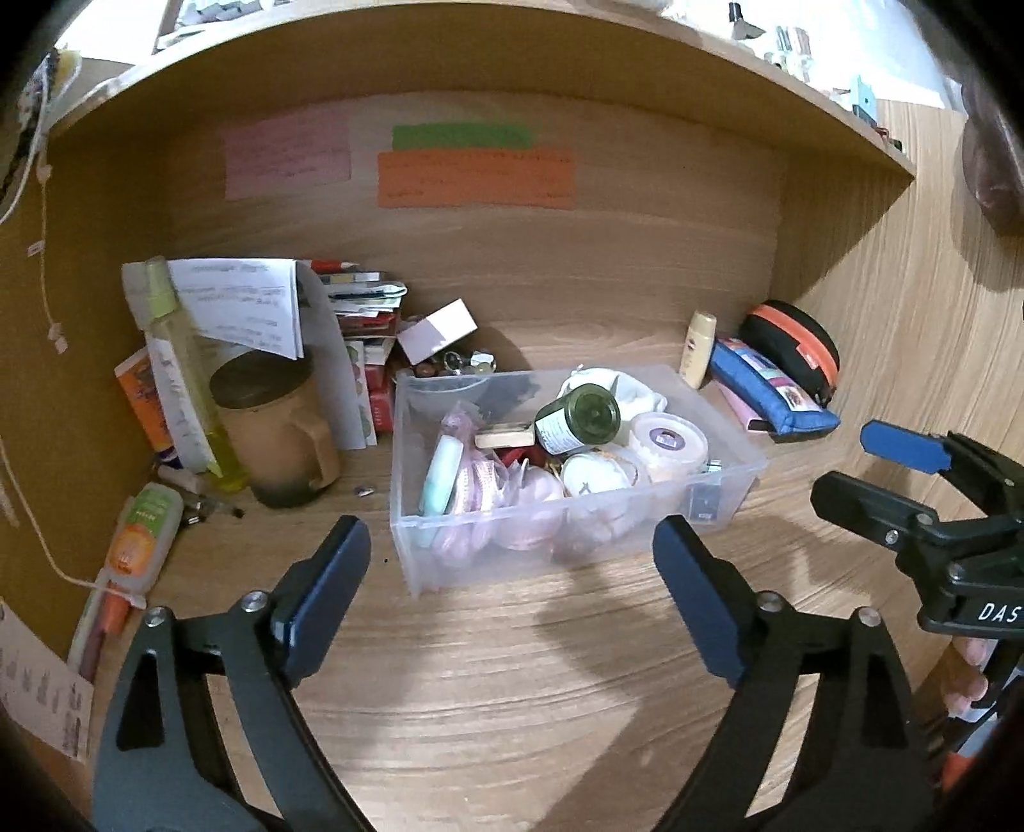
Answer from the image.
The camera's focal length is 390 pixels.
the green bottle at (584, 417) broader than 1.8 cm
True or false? true
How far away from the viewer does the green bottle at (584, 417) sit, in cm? about 24.2 cm
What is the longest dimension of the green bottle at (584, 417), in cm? about 5.7 cm
